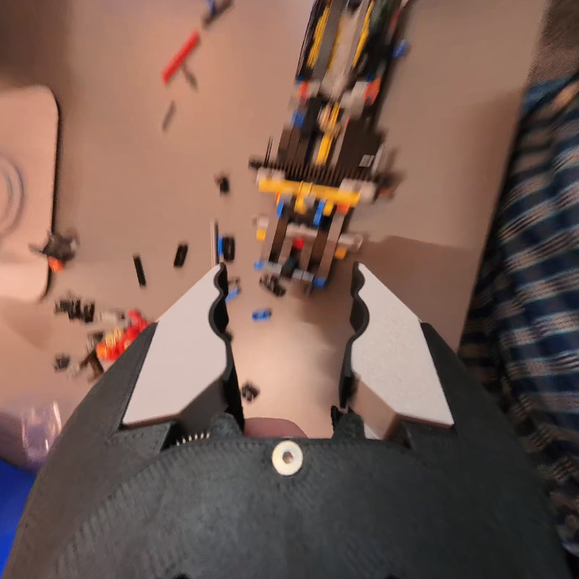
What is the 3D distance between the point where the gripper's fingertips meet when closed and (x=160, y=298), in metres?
0.145

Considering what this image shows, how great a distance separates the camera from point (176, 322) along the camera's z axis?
90 mm

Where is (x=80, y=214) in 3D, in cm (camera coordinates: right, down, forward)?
(-21.7, -7.8, 25.3)

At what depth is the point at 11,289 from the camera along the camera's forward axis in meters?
0.278

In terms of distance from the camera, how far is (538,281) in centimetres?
14.2

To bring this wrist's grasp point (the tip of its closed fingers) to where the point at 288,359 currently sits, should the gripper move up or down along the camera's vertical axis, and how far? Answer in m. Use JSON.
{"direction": "down", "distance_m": 0.071}

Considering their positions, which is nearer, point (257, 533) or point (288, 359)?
point (257, 533)

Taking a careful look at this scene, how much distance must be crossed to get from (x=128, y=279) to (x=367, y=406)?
25.0cm

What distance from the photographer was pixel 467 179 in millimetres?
159

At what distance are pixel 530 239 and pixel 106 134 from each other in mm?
362

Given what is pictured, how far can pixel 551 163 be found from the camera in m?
0.137

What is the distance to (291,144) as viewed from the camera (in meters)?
0.179

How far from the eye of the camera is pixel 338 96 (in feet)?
0.529

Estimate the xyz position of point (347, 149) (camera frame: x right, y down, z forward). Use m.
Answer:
(0.041, -0.098, 0.169)

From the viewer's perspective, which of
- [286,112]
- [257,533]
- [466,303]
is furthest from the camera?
[286,112]

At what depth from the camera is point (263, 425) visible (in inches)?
7.85

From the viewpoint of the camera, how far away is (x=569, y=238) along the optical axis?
0.127 meters

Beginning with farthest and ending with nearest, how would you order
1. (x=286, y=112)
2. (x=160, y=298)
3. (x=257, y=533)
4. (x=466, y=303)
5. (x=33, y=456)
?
(x=33, y=456) > (x=160, y=298) > (x=286, y=112) > (x=466, y=303) > (x=257, y=533)

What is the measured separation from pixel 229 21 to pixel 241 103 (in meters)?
0.070

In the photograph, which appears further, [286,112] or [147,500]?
[286,112]

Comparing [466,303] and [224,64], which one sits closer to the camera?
[466,303]

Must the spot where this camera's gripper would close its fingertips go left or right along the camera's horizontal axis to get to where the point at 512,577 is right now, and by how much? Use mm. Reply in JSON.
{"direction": "right", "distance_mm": 33}

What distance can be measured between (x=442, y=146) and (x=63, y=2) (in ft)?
1.341

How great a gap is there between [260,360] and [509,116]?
9.35 inches

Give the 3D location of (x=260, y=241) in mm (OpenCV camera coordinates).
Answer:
(-24, -39, 200)

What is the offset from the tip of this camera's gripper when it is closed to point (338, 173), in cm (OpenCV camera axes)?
(3.3, -6.2, 1.0)

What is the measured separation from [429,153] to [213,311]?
175 mm
